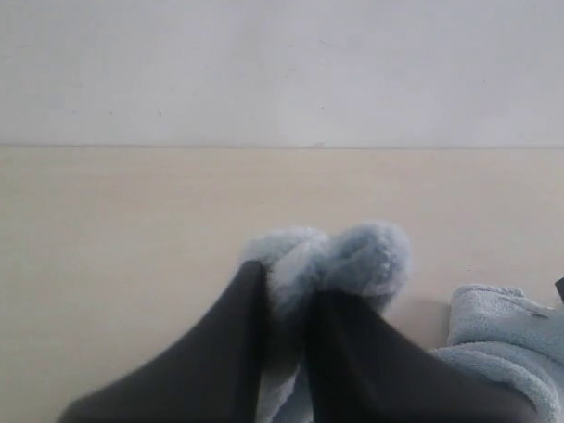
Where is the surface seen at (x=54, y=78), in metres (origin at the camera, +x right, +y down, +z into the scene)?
(-0.227, -0.133, 0.456)

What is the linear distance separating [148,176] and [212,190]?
74 millimetres

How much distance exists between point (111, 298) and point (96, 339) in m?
0.039

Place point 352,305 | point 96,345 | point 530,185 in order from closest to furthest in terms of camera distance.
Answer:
point 352,305
point 96,345
point 530,185

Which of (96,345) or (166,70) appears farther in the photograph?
(166,70)

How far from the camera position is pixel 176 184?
20.73 inches

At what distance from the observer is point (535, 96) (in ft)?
2.331

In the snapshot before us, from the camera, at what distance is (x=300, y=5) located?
473mm

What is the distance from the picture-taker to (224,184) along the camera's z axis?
1.799ft

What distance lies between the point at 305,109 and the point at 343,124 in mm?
70

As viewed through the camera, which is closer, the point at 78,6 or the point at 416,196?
the point at 78,6

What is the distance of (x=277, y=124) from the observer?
23.24 inches

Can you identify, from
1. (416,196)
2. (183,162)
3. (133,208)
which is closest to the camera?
(133,208)

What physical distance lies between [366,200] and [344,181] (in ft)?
0.138

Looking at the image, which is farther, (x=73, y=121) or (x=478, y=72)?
(x=478, y=72)

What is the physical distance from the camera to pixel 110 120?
51.1 centimetres

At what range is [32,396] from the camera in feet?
1.075

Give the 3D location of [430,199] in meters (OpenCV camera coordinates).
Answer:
(0.208, -0.016, 0.637)

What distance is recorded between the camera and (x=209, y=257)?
0.458 m

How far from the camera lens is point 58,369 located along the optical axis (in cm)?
34.5

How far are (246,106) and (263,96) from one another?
0.96 inches

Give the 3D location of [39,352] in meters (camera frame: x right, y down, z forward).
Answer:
(-0.181, 0.105, 0.350)

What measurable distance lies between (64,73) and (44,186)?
116mm
